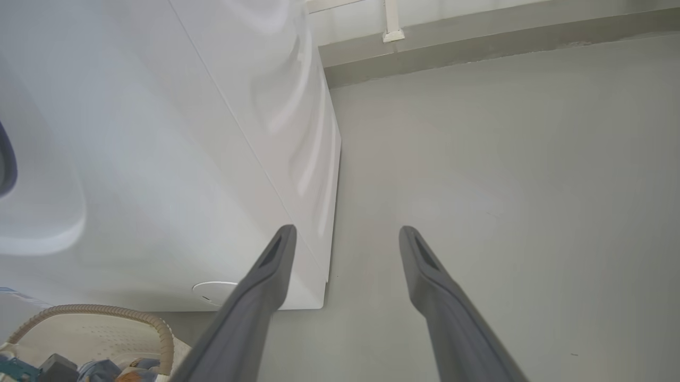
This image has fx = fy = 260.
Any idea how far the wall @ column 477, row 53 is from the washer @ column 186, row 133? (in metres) They're about 0.850 m apart.
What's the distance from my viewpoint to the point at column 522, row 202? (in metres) Somewhere near 0.421 m.
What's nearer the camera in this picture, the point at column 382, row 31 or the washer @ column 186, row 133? Closer: the washer @ column 186, row 133
